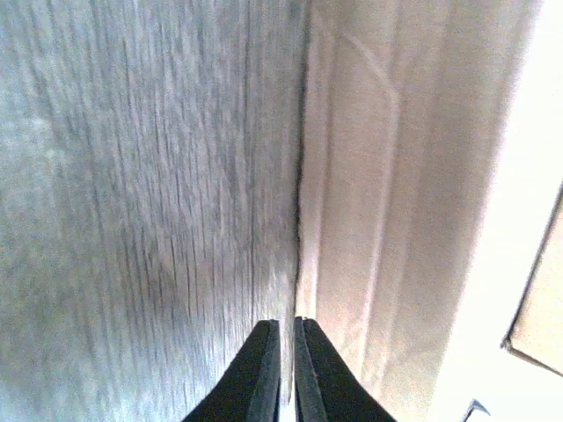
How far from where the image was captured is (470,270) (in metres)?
0.081

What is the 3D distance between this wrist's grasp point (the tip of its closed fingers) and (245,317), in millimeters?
20

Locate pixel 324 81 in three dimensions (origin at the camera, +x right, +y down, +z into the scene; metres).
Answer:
(0.011, -0.037, 0.095)

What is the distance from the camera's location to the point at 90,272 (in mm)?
72

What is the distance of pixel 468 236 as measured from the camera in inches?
3.11

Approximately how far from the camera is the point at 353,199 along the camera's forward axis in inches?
3.83

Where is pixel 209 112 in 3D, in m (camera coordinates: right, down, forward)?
(-0.017, -0.023, 0.080)

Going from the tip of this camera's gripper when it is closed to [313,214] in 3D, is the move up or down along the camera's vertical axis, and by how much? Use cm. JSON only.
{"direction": "up", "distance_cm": 3.5}

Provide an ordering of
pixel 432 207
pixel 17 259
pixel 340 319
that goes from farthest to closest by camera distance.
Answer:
1. pixel 340 319
2. pixel 432 207
3. pixel 17 259

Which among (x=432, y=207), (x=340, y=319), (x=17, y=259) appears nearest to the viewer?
(x=17, y=259)

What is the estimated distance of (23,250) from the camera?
6.2cm

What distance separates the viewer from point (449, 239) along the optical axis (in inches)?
3.23

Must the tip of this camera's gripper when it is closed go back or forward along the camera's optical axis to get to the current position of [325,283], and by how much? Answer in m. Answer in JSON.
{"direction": "forward", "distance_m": 0.018}

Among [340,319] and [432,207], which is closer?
[432,207]

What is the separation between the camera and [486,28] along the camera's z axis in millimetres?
68

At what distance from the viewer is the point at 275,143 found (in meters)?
0.097

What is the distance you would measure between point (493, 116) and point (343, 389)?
6.1cm

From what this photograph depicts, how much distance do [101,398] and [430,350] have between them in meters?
0.085

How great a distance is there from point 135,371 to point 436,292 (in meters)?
0.079

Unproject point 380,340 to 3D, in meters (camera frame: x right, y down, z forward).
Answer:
(0.029, 0.038, 0.104)

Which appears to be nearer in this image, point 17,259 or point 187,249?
point 17,259

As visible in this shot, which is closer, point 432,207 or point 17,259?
point 17,259

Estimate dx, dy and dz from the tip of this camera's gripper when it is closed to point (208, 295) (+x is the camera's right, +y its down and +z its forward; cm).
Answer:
(-2.2, -1.2, 0.1)

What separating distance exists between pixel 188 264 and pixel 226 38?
5.5 cm

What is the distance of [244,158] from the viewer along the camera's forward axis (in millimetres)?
91
